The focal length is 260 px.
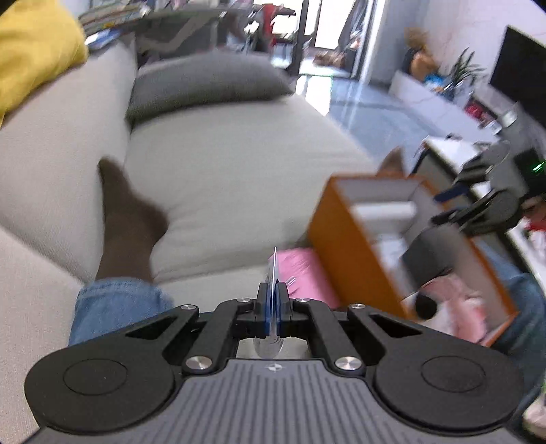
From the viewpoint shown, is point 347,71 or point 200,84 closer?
point 200,84

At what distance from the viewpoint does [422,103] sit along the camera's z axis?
190.3 centimetres

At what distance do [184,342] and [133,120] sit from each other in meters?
0.748

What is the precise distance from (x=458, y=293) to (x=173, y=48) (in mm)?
1369

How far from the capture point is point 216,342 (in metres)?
0.069

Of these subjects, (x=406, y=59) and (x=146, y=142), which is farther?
(x=406, y=59)

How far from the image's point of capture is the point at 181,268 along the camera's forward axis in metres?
0.350

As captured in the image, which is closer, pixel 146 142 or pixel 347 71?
pixel 146 142

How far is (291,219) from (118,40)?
0.938 m

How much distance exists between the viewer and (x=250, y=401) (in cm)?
4.8

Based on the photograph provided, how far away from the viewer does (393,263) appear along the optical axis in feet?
1.293

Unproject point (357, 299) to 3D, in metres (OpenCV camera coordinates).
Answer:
(0.096, 0.086, 0.287)

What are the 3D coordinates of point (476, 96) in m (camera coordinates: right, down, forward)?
(1.715, -1.134, 1.453)

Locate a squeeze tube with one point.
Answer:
[273, 273]

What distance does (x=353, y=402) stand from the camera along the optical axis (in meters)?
0.046

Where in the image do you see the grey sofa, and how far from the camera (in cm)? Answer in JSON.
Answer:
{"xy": [239, 178], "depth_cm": 48.1}

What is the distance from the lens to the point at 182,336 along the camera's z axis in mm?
73

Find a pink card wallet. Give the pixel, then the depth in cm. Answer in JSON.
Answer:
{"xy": [304, 273], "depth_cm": 34.6}

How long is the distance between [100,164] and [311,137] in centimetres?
49.5

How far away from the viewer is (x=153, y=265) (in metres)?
0.347
